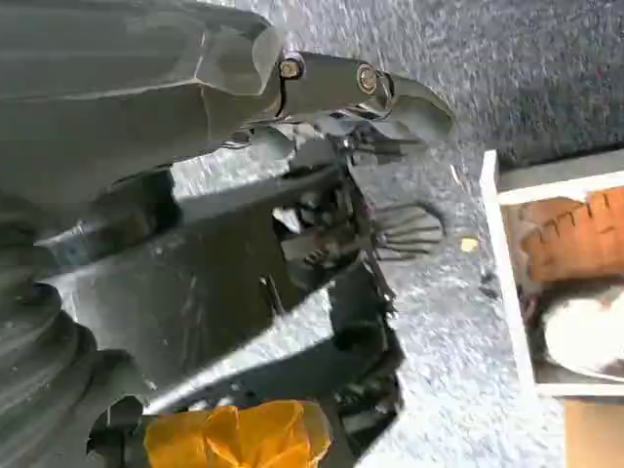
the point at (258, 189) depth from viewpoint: 33 cm
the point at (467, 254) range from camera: 72 cm
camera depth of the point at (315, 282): 33 cm
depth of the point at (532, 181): 53 cm
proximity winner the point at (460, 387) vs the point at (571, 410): the point at (571, 410)
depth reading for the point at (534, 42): 54 cm
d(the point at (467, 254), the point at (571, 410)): 35 cm
